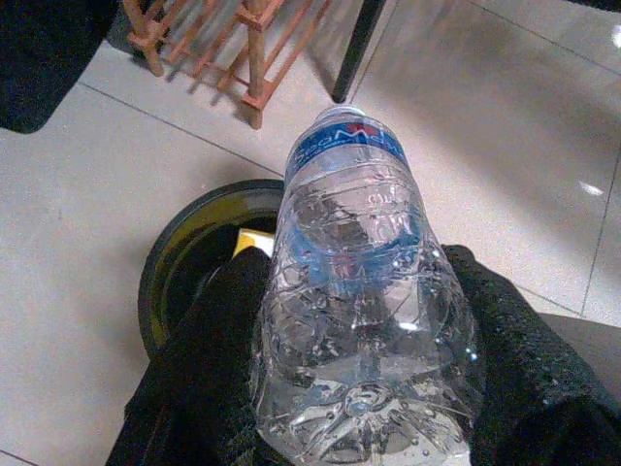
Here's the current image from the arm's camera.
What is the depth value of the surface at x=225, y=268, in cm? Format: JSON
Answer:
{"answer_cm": 8.5}
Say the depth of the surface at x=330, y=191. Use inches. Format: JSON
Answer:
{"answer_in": 4.1}
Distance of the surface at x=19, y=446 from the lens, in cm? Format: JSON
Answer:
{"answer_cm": 50.4}
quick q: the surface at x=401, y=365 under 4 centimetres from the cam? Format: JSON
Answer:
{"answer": false}
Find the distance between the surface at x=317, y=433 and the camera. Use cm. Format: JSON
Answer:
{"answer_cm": 7.1}
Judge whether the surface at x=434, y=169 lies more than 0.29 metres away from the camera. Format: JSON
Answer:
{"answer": true}
